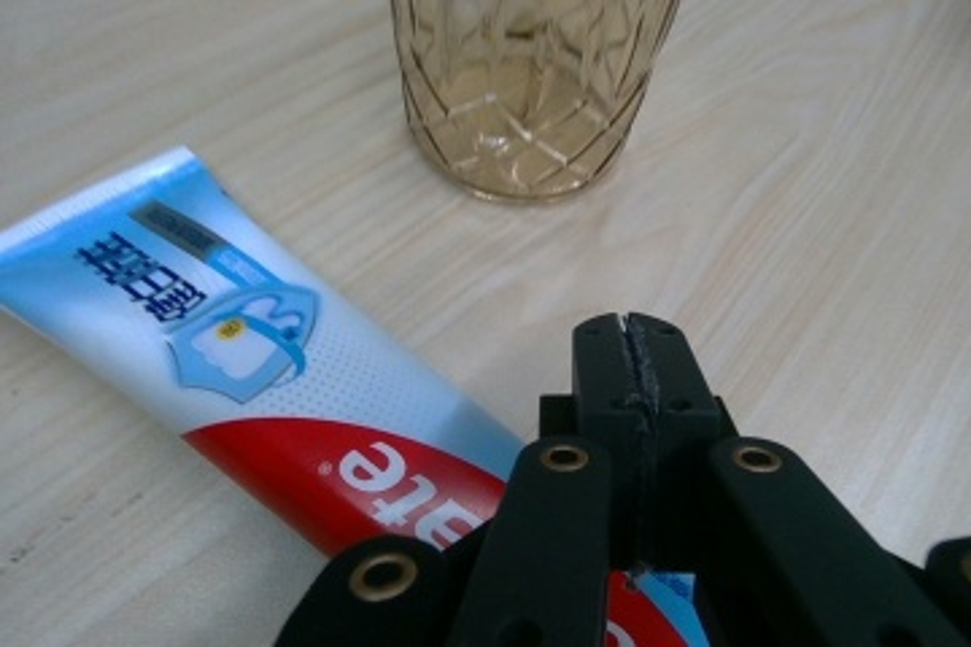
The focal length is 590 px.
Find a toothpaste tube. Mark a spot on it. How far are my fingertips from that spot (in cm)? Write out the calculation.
Where the fingertips would meet: at (621, 362), depth ≈ 11.4 cm
Toothpaste tube: at (149, 279), depth ≈ 13.1 cm
Ahead = object depth - fingertip depth = 13.1 - 11.4 = 1.7 cm
Right of the fingertips ≈ -10.5 cm
Down from the fingertips ≈ -1.8 cm
Straight-line distance = √(ahead² + right² + down²) = √(1.7² + (-10.5)² + (-1.8)²) = 10.8 cm
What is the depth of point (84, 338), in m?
0.124
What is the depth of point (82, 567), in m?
0.117
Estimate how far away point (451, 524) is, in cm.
9.0
